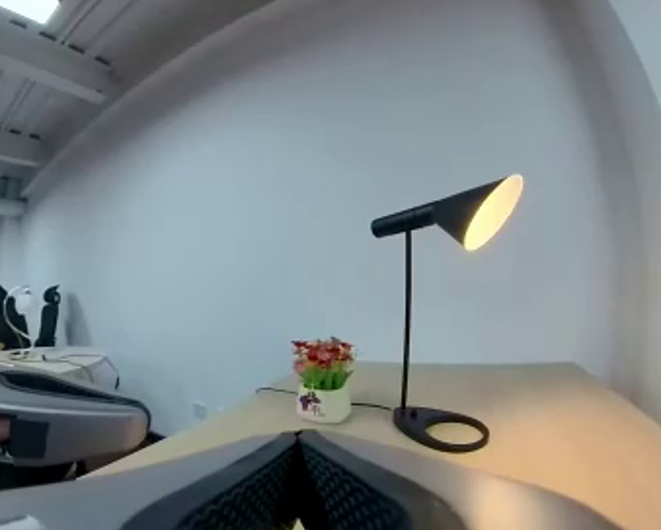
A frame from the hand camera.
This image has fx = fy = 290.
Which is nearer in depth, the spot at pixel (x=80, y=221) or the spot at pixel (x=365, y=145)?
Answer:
the spot at pixel (x=365, y=145)
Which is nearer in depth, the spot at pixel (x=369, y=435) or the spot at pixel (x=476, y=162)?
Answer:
the spot at pixel (x=369, y=435)
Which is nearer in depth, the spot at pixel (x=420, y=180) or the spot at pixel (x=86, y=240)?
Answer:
the spot at pixel (x=420, y=180)
